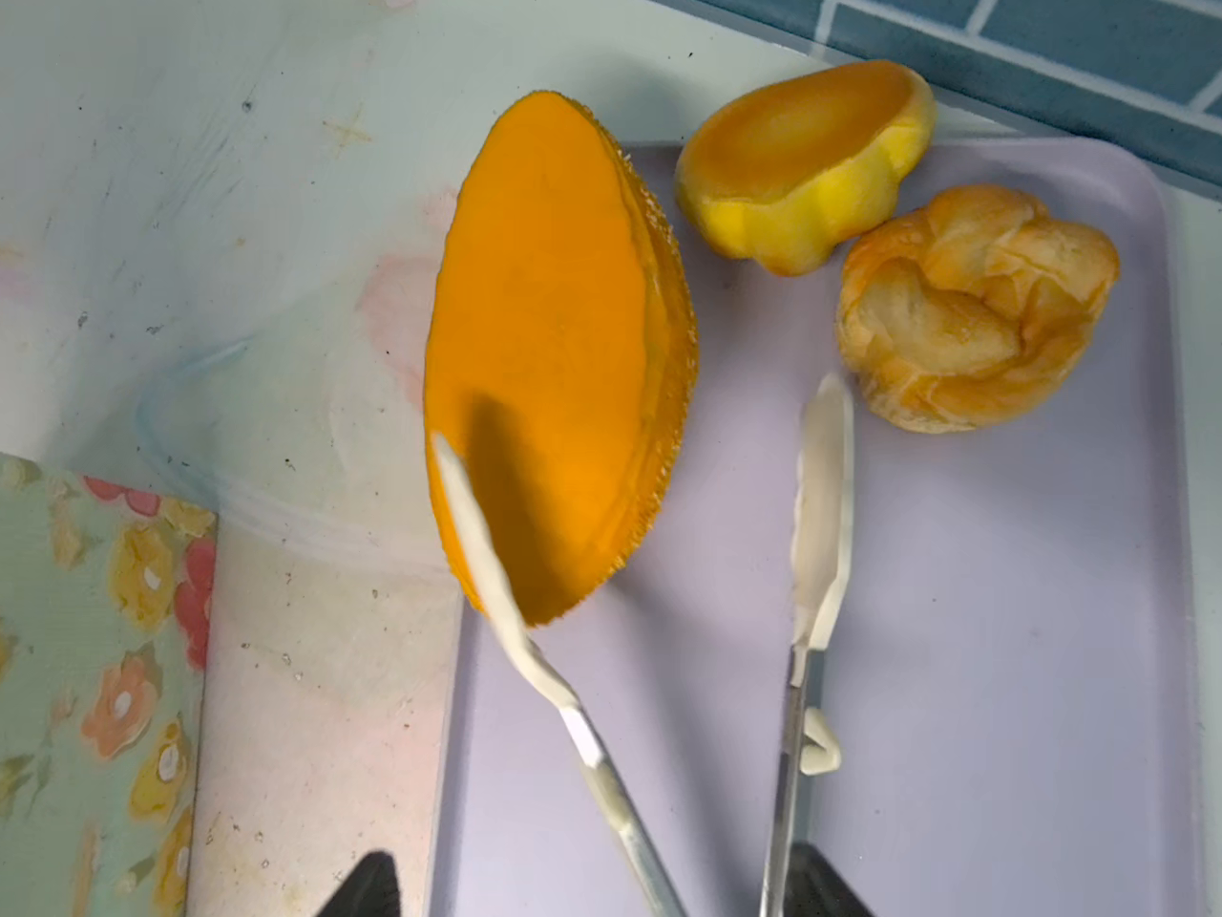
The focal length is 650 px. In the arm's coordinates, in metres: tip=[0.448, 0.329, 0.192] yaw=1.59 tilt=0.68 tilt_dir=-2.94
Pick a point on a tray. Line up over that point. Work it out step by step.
Tray: at (986, 710)
Where the gripper would land: (635, 739)
Offset right in the picture ~ 0.131 m
Offset up in the picture ~ 0.011 m
Picture right, in the arm's axes = (cos(yaw), sin(yaw)) = (cos(1.59), sin(1.59)) = (-0.019, 1.000)
Picture up, in the arm's axes = (-sin(yaw), cos(yaw)) = (-1.000, -0.019)
Move = offset right * picture right + offset up * picture up = 0.131 * (-0.019, 1.000) + 0.011 * (-1.000, -0.019) = (-0.013, 0.131) m
New position = tip + move = (0.448, 0.329) + (-0.013, 0.131) = (0.435, 0.460) m
Distance to move = sqrt((-0.013)**2 + 0.131**2) = 0.132 m
Lined up before moving (within 0.02 m)? 0.132 >= 0.02, so no
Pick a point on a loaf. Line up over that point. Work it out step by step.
Loaf: at (540, 332)
Where the gripper would land: (635, 739)
Offset right in the picture ~ -0.026 m
Offset up in the picture ~ 0.133 m
Picture right, in the arm's axes = (cos(yaw), sin(yaw)) = (cos(1.59), sin(1.59)) = (-0.019, 1.000)
Picture up, in the arm's axes = (-sin(yaw), cos(yaw)) = (-1.000, -0.019)
Move = offset right * picture right + offset up * picture up = -0.026 * (-0.019, 1.000) + 0.133 * (-1.000, -0.019) = (-0.133, -0.029) m
New position = tip + move = (0.448, 0.329) + (-0.133, -0.029) = (0.315, 0.300) m
Distance to move = sqrt((-0.133)**2 + (-0.029)**2) = 0.136 m
Lined up before moving (within 0.02 m)? 0.136 >= 0.02, so no
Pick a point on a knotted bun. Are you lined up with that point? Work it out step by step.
Knotted bun: at (976, 300)
Where the gripper would land: (635, 739)
Offset right in the picture ~ 0.122 m
Offset up in the picture ~ 0.142 m
Picture right, in the arm's axes = (cos(yaw), sin(yaw)) = (cos(1.59), sin(1.59)) = (-0.019, 1.000)
Picture up, in the arm's axes = (-sin(yaw), cos(yaw)) = (-1.000, -0.019)
Move = offset right * picture right + offset up * picture up = 0.122 * (-0.019, 1.000) + 0.142 * (-1.000, -0.019) = (-0.144, 0.119) m
New position = tip + move = (0.448, 0.329) + (-0.144, 0.119) = (0.304, 0.448) m
Distance to move = sqrt((-0.144)**2 + 0.119**2) = 0.187 m
Lined up (within 0.02 m)? 0.187 >= 0.02, so no
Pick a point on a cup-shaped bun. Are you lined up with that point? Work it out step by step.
Cup-shaped bun: at (805, 162)
Where the gripper would land: (635, 739)
Offset right in the picture ~ 0.066 m
Offset up in the picture ~ 0.186 m
Picture right, in the arm's axes = (cos(yaw), sin(yaw)) = (cos(1.59), sin(1.59)) = (-0.019, 1.000)
Picture up, in the arm's axes = (-sin(yaw), cos(yaw)) = (-1.000, -0.019)
Move = offset right * picture right + offset up * picture up = 0.066 * (-0.019, 1.000) + 0.186 * (-1.000, -0.019) = (-0.187, 0.062) m
New position = tip + move = (0.448, 0.329) + (-0.187, 0.062) = (0.261, 0.391) m
Distance to move = sqrt((-0.187)**2 + 0.062**2) = 0.197 m
Lined up (within 0.02 m)? 0.197 >= 0.02, so no
